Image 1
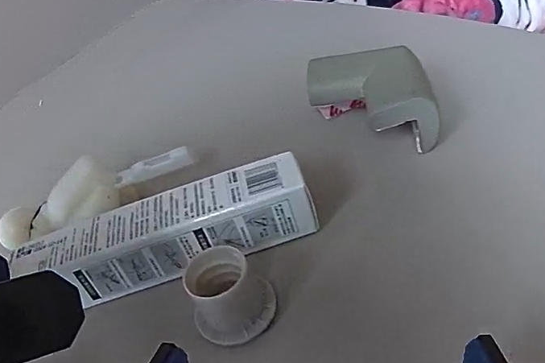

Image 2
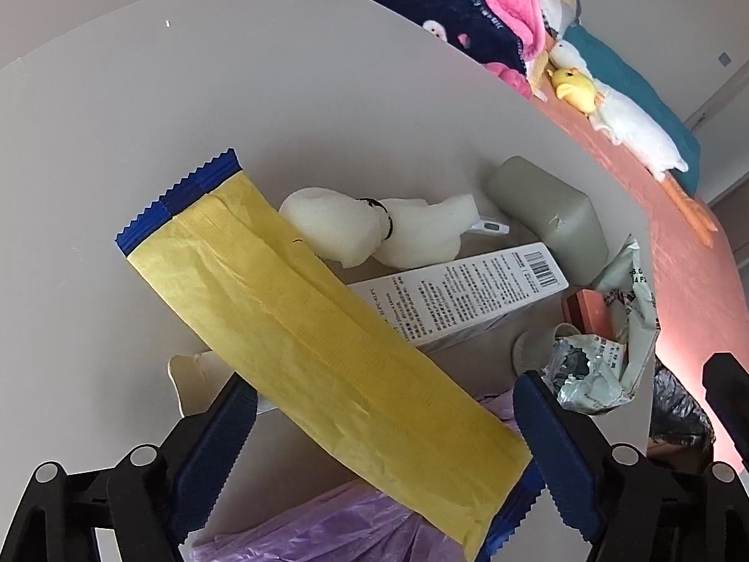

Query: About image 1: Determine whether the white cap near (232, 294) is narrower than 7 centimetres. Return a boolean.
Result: True
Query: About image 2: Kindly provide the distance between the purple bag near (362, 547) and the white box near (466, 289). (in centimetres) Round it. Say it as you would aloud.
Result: Ten centimetres.
